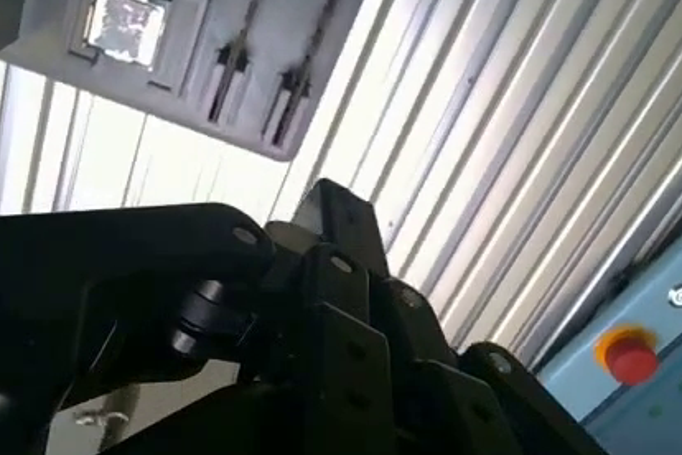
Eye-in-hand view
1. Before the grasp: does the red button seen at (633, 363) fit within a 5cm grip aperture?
yes
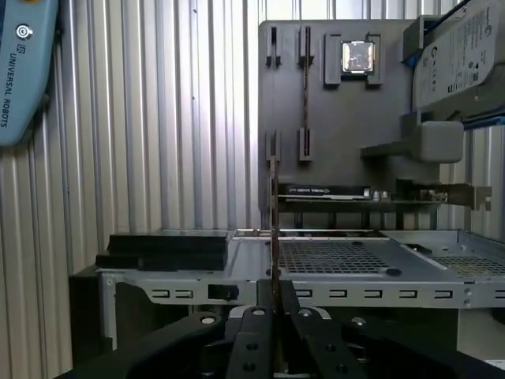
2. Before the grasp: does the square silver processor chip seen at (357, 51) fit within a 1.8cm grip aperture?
no
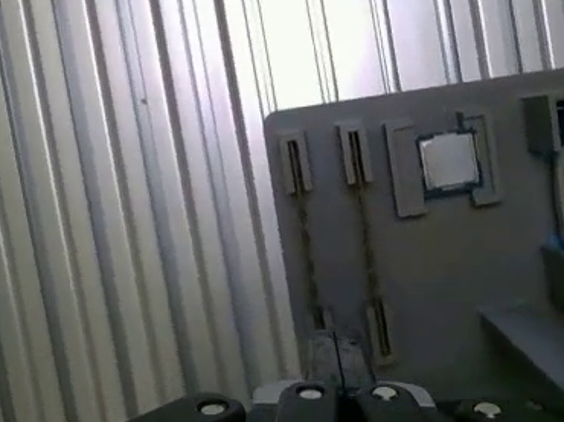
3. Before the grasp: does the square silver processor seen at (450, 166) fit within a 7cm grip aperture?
yes
